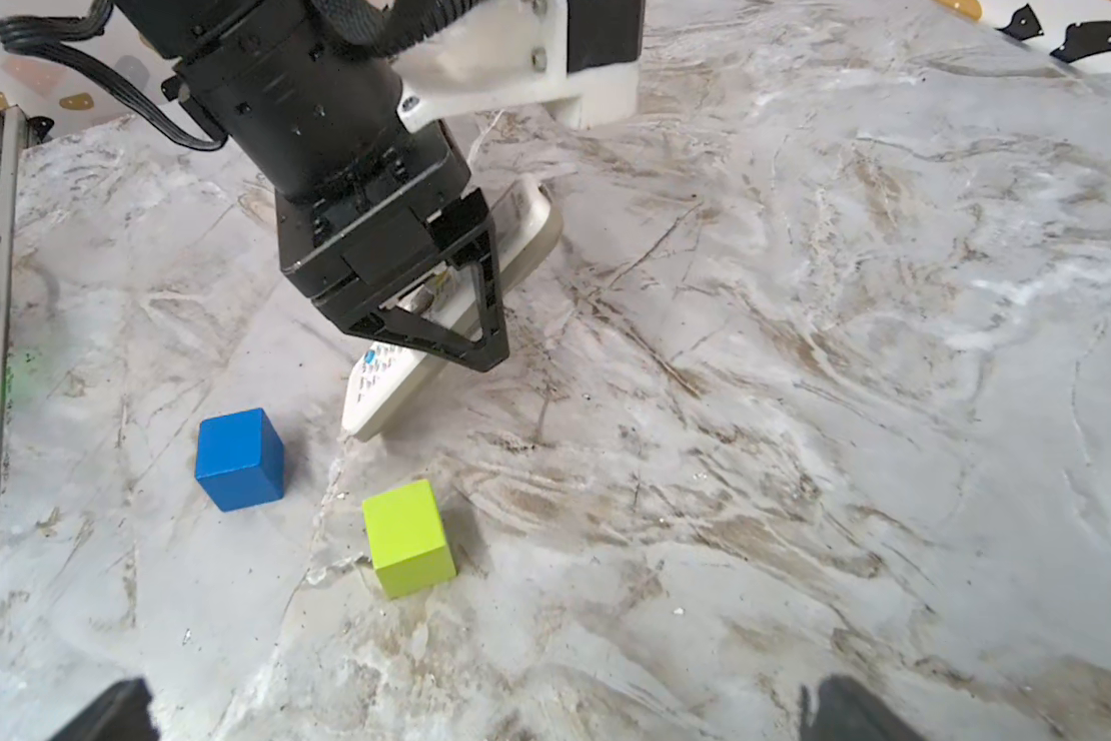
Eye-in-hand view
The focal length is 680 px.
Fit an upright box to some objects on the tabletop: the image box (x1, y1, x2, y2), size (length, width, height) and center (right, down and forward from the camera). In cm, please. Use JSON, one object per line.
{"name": "green cube", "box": [362, 480, 456, 599], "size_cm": [3.1, 3.0, 3.0], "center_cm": [-6.0, 6.7, 28.2]}
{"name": "blue cube", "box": [195, 409, 284, 512], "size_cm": [3.1, 2.9, 3.0], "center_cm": [-14.3, 4.0, 30.4]}

